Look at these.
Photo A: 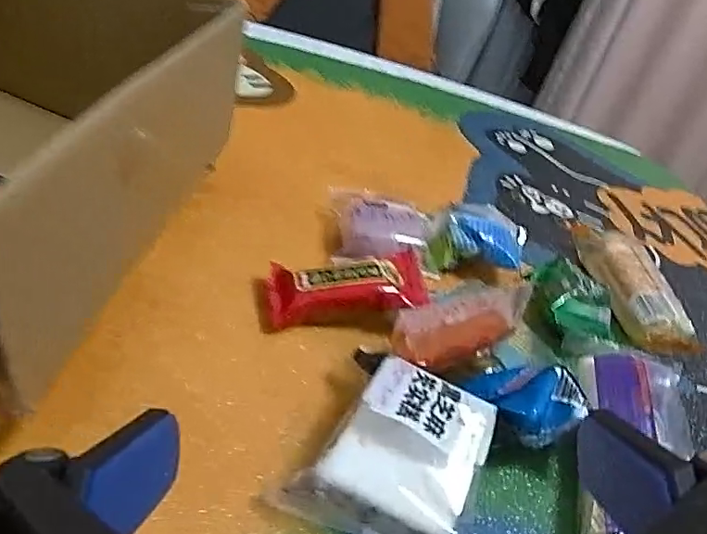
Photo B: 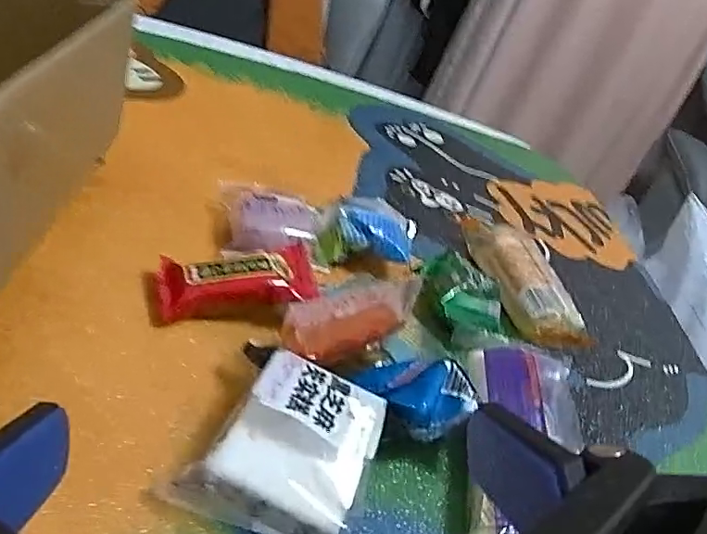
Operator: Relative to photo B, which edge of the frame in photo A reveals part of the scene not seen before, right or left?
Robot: left
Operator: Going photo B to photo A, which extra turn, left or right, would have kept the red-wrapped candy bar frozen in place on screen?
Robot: right
